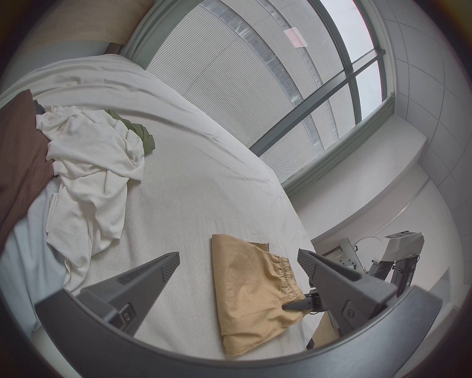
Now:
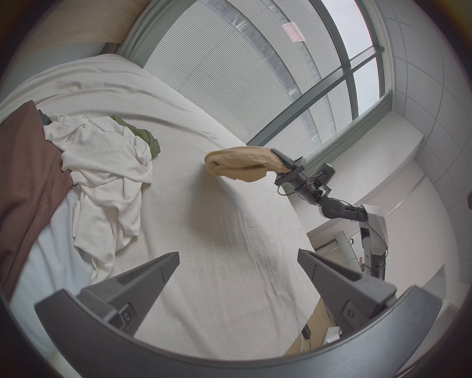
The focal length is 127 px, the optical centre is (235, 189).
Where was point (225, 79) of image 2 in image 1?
[227, 82]
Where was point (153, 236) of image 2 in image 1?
[138, 240]
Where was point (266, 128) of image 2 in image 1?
[269, 132]
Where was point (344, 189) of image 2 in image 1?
[348, 194]
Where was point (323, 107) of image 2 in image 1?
[325, 112]
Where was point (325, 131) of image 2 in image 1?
[327, 137]
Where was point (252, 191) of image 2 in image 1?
[254, 195]
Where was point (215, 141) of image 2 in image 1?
[217, 143]
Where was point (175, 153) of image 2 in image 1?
[172, 151]
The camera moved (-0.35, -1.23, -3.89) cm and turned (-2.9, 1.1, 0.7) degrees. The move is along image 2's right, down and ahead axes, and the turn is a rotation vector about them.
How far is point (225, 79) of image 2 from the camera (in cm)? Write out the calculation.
In image 1: (227, 82)
Lens distortion: too large to triangulate
Depth: about 89.1 cm
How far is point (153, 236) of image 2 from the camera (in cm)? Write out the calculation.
In image 1: (138, 240)
Lens distortion: too large to triangulate
Depth: about 20.0 cm
